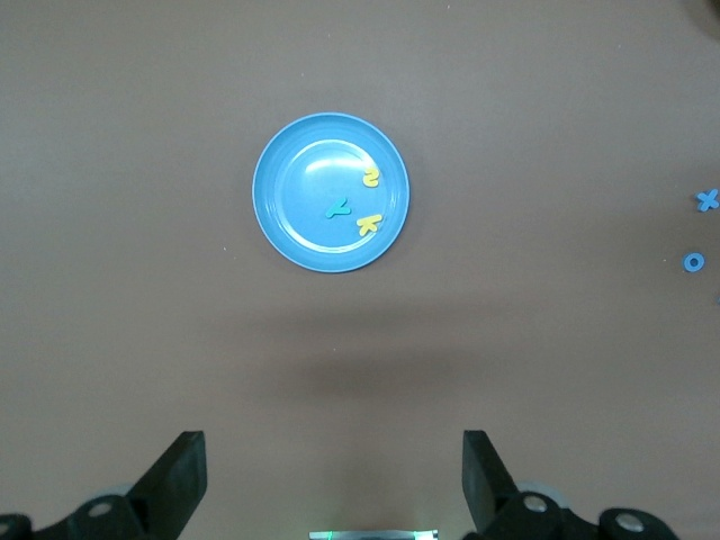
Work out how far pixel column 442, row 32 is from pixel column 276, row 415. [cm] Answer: 55.6 cm.
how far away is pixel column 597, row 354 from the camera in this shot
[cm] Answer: 59.6 cm.
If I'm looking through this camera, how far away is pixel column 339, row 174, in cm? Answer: 55.9 cm.
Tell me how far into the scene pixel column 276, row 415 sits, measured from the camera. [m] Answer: 0.626 m.
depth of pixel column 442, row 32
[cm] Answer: 53.1 cm.
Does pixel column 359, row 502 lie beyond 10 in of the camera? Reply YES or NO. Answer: YES.
